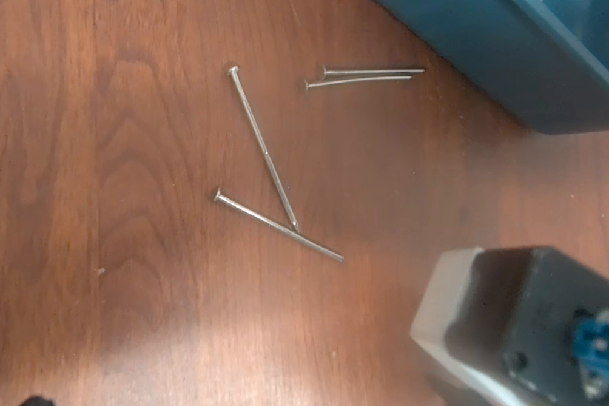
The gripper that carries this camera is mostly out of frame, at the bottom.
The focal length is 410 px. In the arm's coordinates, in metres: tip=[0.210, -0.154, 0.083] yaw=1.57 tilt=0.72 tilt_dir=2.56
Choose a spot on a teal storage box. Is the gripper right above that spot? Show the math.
Teal storage box: pixel (470, 39)
Going straight down, the gripper lands at: (177, 325)
Error right in the image: about 0.139 m
Error up in the image: about 0.123 m
Image right, in the arm's axes = (cos(yaw), sin(yaw)) = (cos(1.57), sin(1.57)) = (0.001, 1.000)
Image up, in the arm's axes = (-sin(yaw), cos(yaw)) = (-1.000, 0.001)
Move = error right * image right + error up * image up = 0.139 * (0.001, 1.000) + 0.123 * (-1.000, 0.001) = (-0.123, 0.139) m
Goal = tip + move = (0.210, -0.154) + (-0.123, 0.139) = (0.087, -0.015) m
Distance to move = sqrt((-0.123)^2 + 0.139^2) = 0.186 m
Lined up (within 0.02 m)? 0.186 >= 0.02, so no
